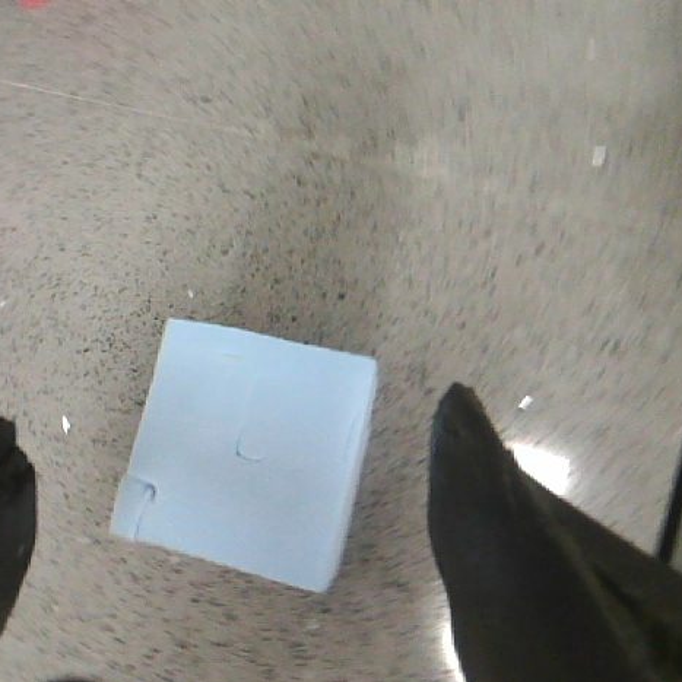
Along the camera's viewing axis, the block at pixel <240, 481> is 18.5 centimeters out.
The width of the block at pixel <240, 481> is 5.9 centimeters.
